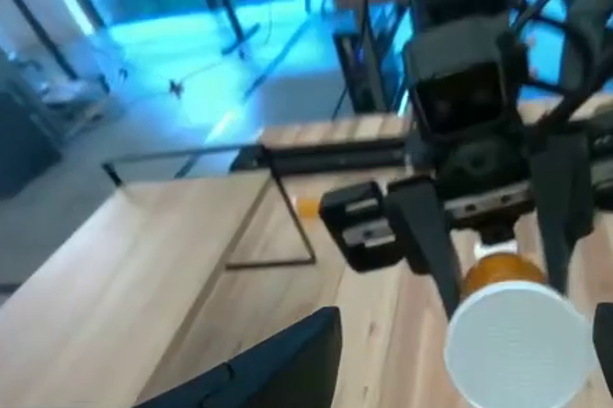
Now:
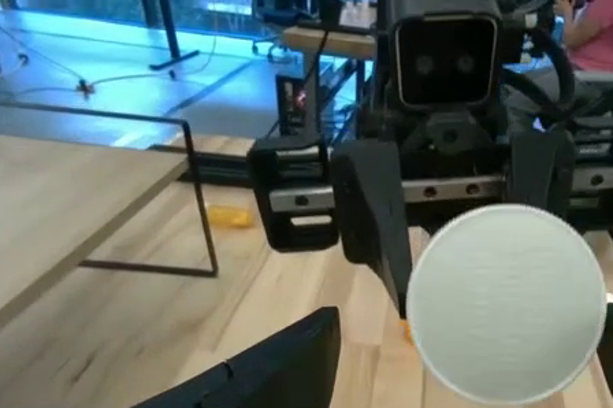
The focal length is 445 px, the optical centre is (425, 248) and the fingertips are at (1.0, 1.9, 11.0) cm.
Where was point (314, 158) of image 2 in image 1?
[372, 205]
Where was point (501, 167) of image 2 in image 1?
[528, 177]
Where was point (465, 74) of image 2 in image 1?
[482, 104]
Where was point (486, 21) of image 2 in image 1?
[490, 62]
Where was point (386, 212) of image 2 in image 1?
[433, 245]
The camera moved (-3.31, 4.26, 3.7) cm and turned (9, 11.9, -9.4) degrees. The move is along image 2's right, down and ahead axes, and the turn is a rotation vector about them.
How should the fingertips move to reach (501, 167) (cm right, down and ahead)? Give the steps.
In image 1: (528, 177)
Lens distortion: small
With the camera's turn undone = (528, 177) rotated by (-9, -11.9, 9.4) degrees = (438, 258)
Shift in y = 258 - 167 = 91 px
Pixels from centre = 258 - 248 = 10 px
Depth = (focal length · move down - pixels from centre · move ahead) / shift = (445 · 4.26 - 10 · 3.7) / 91 = (1895.7 - 37) / 91 = 1858.7 / 91 = 20.4 cm
Right of the camera = (x - centre x) · depth / focal length = (501 - 425) · 20.4 / 445 = 3.5 cm
Down from the camera = (y - centre y) · depth / focal length = (167 - 248) · 20.4 / 445 = -3.7 cm
From the fingertips = (right, down, depth) - fingertips = (3.5, -3.7, 20.4) - (1.0, 1.9, 11.0) = (2.5, -5.6, 9.4) cm
Between the fingers? no
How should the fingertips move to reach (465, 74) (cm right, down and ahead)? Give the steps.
In image 1: (482, 104)
Lens distortion: small
With the camera's turn undone = (482, 104) rotated by (-9, -11.9, 9.4) degrees = (405, 182)
Shift in y = 182 - 74 = 108 px
Pixels from centre = 182 - 248 = -66 px
Depth = (focal length · move down - pixels from centre · move ahead) / shift = (445 · 4.26 - (-66) · 3.7) / 108 = (1895.7 - (-244.2)) / 108 = 2139.9 / 108 = 19.8 cm
Right of the camera = (x - centre x) · depth / focal length = (465 - 425) · 19.8 / 445 = 1.8 cm
Down from the camera = (y - centre y) · depth / focal length = (74 - 248) · 19.8 / 445 = -7.7 cm
From the fingertips = (right, down, depth) - fingertips = (1.8, -7.7, 19.8) - (1.0, 1.9, 11.0) = (0.8, -9.6, 8.8) cm
Between the fingers? no
